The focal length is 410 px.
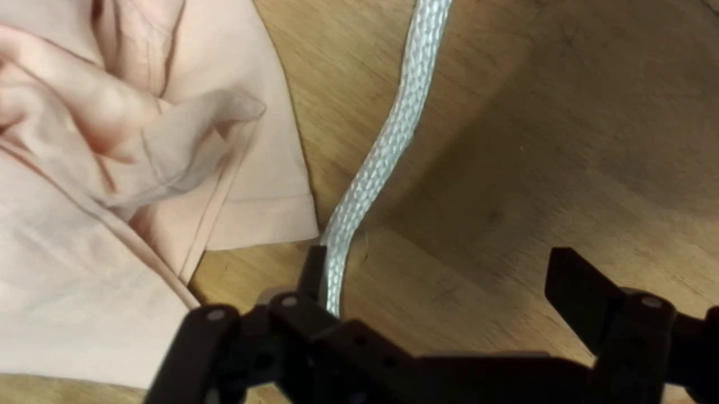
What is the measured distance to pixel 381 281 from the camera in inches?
7.97

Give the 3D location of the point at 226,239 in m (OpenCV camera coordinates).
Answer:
(-0.062, 0.016, 0.191)

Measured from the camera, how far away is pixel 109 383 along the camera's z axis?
219mm

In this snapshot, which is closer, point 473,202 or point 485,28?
point 485,28

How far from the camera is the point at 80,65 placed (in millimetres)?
123

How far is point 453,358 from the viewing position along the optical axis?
95 mm

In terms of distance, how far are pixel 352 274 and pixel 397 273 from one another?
0.022m

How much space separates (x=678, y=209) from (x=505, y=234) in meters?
0.081

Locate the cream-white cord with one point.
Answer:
[393,141]

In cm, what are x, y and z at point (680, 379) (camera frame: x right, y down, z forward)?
(8.8, 4.8, 11.4)

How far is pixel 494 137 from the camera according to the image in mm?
184

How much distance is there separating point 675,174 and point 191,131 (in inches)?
8.18

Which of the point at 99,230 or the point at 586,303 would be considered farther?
the point at 99,230

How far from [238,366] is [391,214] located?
0.103 meters

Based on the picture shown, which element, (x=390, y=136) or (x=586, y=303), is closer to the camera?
(x=586, y=303)

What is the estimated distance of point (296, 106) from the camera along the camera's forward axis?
0.179 metres

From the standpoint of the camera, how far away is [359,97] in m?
0.178

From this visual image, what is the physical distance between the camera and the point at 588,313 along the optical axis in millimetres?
132
